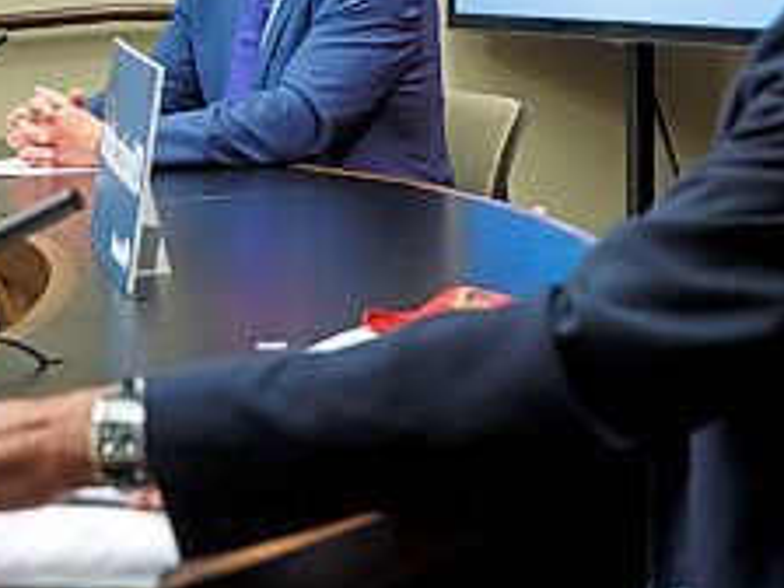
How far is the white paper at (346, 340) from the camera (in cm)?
213.0
